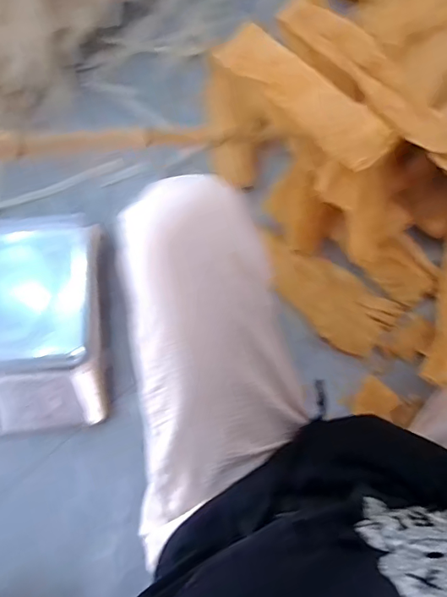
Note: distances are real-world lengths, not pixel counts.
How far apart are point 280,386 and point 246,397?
0.160 feet

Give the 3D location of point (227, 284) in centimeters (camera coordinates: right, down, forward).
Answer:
(0.5, -1.2, 40.3)

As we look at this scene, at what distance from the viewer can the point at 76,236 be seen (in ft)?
2.490

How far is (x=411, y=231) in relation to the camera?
772 millimetres

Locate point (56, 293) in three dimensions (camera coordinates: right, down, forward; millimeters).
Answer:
(-259, -8, 767)

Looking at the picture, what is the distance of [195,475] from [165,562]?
0.278 feet

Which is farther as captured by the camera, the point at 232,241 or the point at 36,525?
the point at 36,525

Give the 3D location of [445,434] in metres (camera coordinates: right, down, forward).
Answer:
(0.218, 0.133, 0.447)

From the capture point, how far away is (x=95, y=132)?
932mm

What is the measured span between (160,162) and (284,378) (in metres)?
0.653

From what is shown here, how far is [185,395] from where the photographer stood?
1.328ft

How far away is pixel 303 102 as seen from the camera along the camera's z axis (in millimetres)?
639

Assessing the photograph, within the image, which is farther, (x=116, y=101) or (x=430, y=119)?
(x=116, y=101)

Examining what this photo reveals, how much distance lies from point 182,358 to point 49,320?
0.438m

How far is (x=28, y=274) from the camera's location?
761 millimetres

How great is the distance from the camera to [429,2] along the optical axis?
76.7 cm

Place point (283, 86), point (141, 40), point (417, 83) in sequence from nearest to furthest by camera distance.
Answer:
point (283, 86) < point (417, 83) < point (141, 40)

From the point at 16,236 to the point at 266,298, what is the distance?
1.603 ft

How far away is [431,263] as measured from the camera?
759mm

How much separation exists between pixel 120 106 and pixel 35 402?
567 mm

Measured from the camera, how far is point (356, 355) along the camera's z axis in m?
0.756

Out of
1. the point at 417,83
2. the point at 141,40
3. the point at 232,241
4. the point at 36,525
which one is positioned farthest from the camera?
the point at 141,40

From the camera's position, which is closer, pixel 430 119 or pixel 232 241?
pixel 232 241
